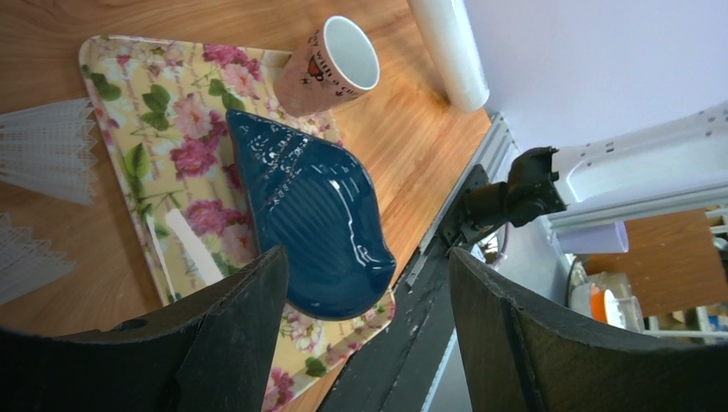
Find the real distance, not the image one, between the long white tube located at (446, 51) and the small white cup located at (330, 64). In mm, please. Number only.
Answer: 287
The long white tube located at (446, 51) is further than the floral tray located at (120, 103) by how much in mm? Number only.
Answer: 265
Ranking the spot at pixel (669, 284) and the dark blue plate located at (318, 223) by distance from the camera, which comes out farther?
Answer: spot at pixel (669, 284)
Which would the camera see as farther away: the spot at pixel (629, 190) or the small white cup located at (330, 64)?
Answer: spot at pixel (629, 190)
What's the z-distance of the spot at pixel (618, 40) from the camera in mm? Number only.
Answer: 635
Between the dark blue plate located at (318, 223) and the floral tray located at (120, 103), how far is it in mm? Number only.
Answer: 177
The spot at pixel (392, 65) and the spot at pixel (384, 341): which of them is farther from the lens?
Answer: spot at pixel (392, 65)
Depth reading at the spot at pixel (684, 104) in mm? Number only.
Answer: 644
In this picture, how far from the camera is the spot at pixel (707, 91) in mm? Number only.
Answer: 618
